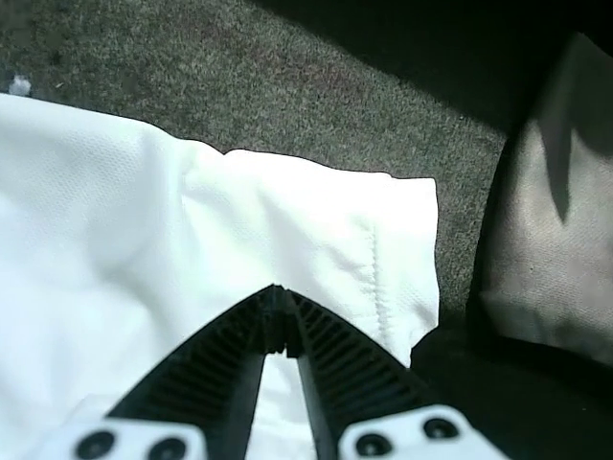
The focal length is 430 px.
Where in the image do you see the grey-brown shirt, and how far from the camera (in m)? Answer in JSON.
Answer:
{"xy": [556, 241], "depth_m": 0.197}

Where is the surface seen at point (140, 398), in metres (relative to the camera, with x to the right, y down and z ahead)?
(-0.034, 0.032, 0.083)

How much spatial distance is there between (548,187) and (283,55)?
14.2 centimetres

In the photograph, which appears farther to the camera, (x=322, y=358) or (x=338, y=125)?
(x=338, y=125)

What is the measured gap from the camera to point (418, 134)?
21.7 centimetres

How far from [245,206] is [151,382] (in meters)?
0.11

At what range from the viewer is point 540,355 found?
21.5 cm

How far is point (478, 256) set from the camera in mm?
215

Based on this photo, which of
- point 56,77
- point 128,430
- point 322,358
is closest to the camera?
point 128,430

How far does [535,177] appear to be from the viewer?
0.21 m

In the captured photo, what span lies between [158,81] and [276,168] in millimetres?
65

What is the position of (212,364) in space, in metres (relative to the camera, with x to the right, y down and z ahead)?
(-0.023, 0.029, 0.095)

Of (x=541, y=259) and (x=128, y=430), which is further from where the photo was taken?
(x=541, y=259)

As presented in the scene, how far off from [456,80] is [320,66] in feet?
0.24

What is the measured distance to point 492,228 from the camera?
0.21 meters

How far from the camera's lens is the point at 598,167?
21.7 cm

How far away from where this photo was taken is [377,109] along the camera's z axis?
0.703 ft

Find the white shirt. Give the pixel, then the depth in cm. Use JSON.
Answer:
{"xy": [116, 220], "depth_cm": 17.9}

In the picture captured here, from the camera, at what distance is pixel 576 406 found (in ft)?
0.71
